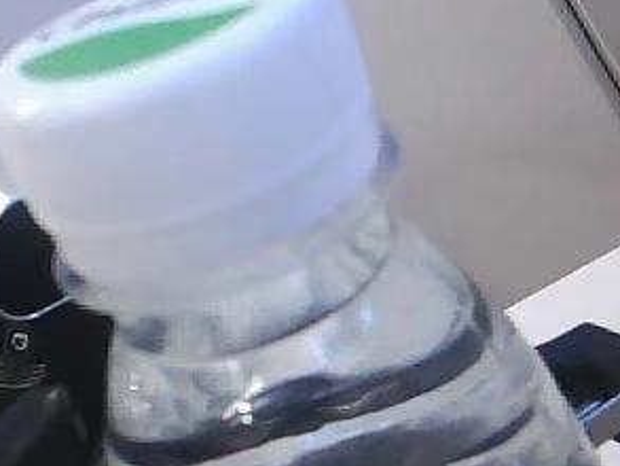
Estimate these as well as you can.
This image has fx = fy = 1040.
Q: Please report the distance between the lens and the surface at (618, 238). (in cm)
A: Somewhere near 130.2 cm.
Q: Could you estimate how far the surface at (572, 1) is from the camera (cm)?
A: I'd say 117.0 cm.
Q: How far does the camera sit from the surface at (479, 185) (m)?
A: The surface at (479, 185) sits about 1.261 m away.
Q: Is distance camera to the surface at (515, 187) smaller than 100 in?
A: yes
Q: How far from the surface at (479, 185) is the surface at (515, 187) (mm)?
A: Roughly 45 mm.
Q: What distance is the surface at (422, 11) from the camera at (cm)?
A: The camera is 115.4 cm from the surface at (422, 11).
